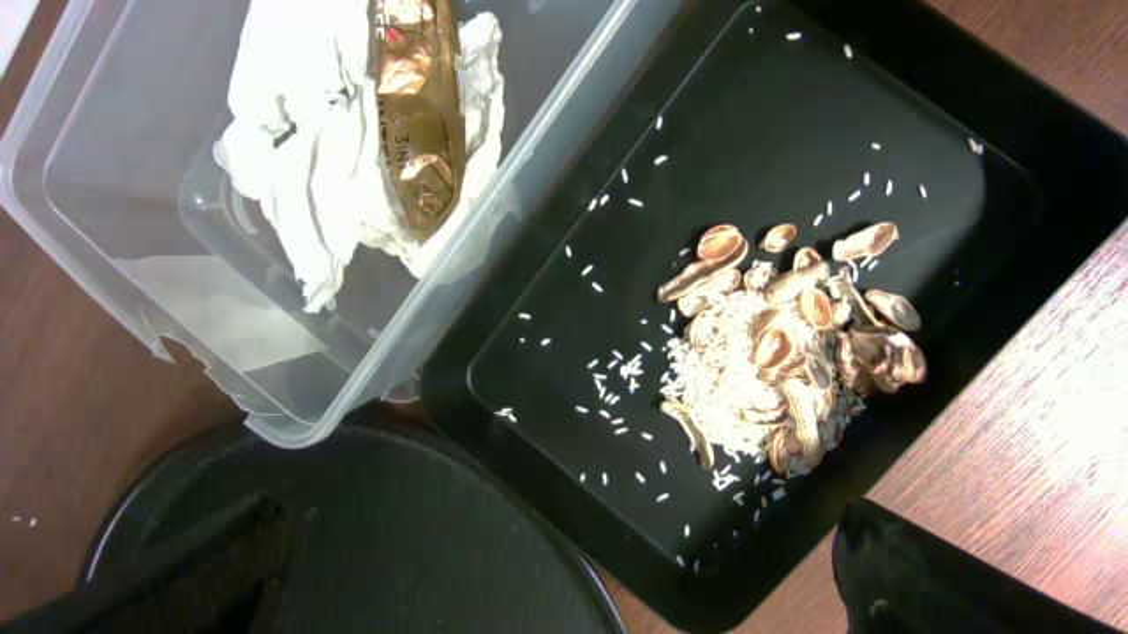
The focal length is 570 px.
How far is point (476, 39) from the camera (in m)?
0.287
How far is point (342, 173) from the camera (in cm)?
29.0
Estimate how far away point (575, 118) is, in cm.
24.4
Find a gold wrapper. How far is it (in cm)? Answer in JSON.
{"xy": [416, 25], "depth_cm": 27.3}
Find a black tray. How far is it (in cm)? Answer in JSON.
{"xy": [778, 108], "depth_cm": 27.1}
